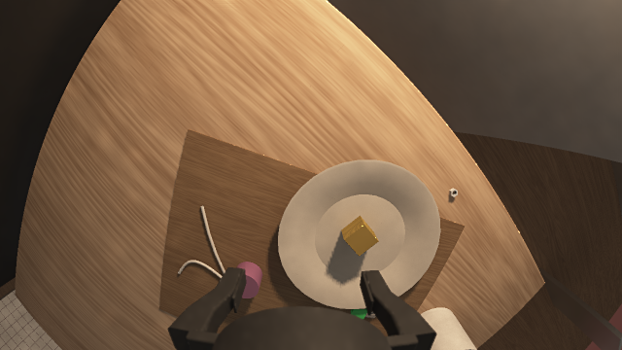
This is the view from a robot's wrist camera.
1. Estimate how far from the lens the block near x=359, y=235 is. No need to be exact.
29 cm
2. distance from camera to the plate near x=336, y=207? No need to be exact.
31 cm
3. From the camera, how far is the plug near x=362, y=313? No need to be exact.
33 cm
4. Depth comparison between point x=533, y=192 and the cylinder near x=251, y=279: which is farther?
Point x=533, y=192
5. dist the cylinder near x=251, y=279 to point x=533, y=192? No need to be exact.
175 cm
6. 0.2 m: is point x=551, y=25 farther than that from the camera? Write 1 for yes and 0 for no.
1
